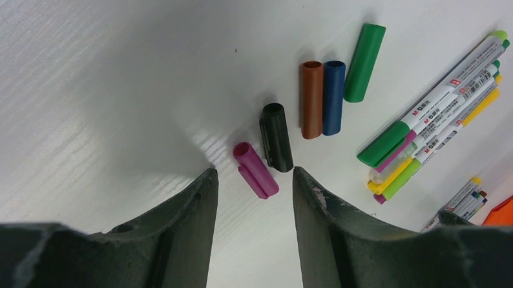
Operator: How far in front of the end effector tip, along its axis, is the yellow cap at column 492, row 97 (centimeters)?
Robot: Around 9.7 centimeters to go.
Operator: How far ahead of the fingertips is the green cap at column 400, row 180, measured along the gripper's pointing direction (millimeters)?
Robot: It's 39 millimeters.
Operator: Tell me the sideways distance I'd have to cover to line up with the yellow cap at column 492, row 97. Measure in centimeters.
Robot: About 20.6 centimeters right, I think.
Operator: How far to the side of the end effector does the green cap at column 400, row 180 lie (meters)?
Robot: I'd say 0.123 meters right.
